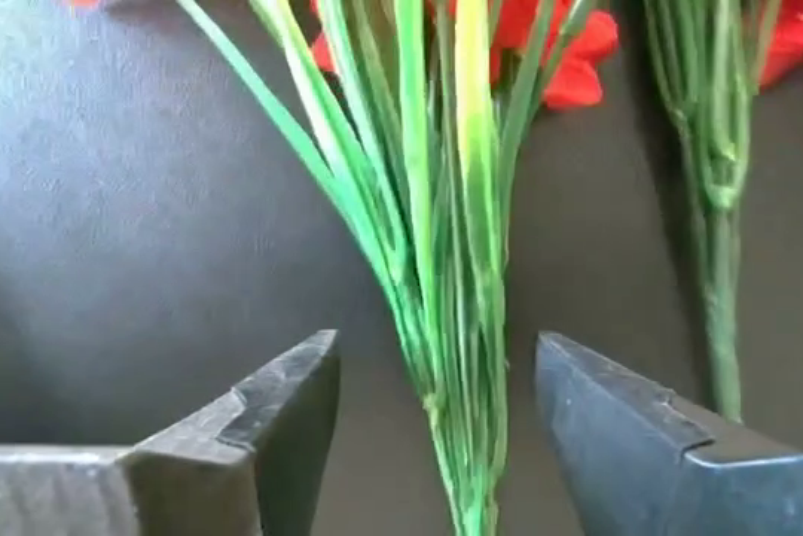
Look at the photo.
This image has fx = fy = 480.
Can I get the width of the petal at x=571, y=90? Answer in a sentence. To fit around the petal at x=571, y=90, the fingers should spread 0.4 inches.
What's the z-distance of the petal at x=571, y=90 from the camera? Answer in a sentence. By my estimate, the petal at x=571, y=90 is 4.0 inches from the camera.
